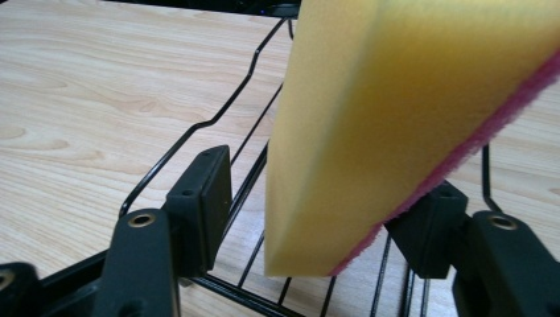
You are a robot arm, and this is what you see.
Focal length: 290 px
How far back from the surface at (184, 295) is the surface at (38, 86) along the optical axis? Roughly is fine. 14 cm.
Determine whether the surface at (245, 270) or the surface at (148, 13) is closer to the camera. The surface at (245, 270).
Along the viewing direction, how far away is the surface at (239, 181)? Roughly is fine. 20 cm.
